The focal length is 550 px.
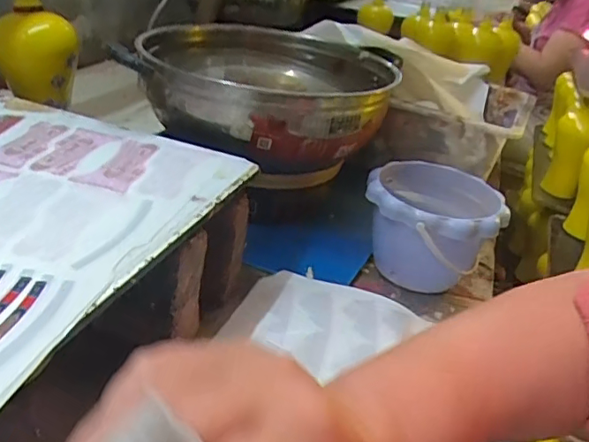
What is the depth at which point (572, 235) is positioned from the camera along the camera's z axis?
1.040m

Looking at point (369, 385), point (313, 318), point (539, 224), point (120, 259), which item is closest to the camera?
point (369, 385)

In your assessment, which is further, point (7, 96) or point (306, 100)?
point (7, 96)

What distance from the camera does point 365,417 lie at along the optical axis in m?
0.218

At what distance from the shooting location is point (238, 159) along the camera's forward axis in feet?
1.833

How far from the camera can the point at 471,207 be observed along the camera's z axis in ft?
2.260

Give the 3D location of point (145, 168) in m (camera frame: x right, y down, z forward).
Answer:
(-0.141, -0.049, 0.516)

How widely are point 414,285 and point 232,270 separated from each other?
22.3 cm

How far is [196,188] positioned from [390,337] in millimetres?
244

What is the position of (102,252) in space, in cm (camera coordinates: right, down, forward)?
(-13.7, 2.2, 39.0)

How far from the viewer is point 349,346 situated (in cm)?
52.9

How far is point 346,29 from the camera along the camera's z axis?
823 mm

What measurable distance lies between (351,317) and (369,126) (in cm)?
22.6

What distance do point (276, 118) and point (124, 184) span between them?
0.576ft

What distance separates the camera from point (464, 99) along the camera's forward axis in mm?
1066

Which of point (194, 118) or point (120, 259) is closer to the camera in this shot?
point (120, 259)

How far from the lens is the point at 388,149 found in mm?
909

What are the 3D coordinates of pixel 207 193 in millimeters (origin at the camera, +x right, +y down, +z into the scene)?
(-78, -25, 487)

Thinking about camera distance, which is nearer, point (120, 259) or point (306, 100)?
point (120, 259)

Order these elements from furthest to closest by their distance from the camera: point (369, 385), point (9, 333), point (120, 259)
1. point (120, 259)
2. point (9, 333)
3. point (369, 385)

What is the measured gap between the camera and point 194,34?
0.826 metres

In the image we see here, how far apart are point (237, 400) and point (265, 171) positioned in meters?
0.496

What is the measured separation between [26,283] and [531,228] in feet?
4.085
